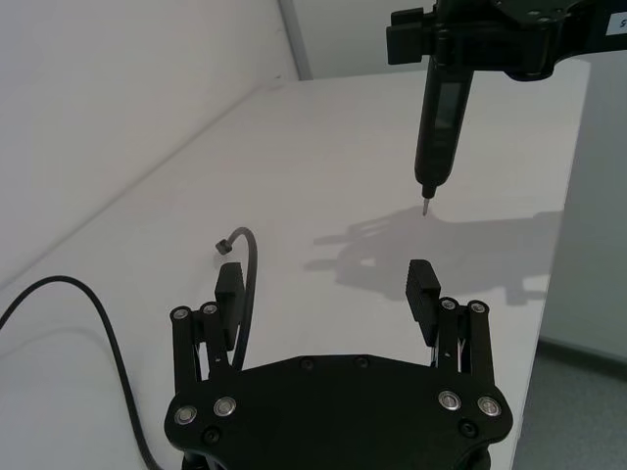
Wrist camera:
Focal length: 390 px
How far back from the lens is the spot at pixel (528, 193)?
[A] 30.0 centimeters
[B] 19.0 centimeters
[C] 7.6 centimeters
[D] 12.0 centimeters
A
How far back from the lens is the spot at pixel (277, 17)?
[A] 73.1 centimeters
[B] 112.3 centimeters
A
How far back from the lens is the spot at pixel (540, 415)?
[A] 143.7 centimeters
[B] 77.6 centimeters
B
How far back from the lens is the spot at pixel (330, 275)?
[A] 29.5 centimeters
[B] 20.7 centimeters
A
